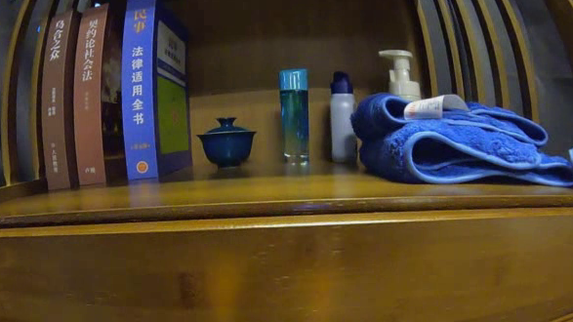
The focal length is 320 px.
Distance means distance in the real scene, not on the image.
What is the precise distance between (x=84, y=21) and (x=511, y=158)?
1.497ft

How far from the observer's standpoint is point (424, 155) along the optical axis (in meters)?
0.206

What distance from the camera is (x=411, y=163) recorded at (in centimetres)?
19.6

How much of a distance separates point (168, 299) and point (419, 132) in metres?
0.185

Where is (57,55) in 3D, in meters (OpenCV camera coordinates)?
(-0.256, -0.164, 0.283)

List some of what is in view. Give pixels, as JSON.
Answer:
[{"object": "countertop", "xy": [266, 196]}]

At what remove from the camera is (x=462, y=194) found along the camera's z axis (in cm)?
16.1

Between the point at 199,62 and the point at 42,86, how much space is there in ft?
0.831

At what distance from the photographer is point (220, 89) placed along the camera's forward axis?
0.486 metres

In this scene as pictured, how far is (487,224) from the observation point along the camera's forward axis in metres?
0.137

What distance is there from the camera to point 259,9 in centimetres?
48.8

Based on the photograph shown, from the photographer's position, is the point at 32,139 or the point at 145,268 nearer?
the point at 145,268

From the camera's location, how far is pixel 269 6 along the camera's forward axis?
48.9cm

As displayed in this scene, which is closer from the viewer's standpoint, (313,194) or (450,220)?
(450,220)

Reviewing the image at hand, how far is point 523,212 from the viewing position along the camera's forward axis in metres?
0.147

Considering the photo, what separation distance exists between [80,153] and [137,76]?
117 mm

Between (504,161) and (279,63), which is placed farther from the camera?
(279,63)

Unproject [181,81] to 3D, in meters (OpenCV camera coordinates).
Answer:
(-0.147, -0.138, 0.433)
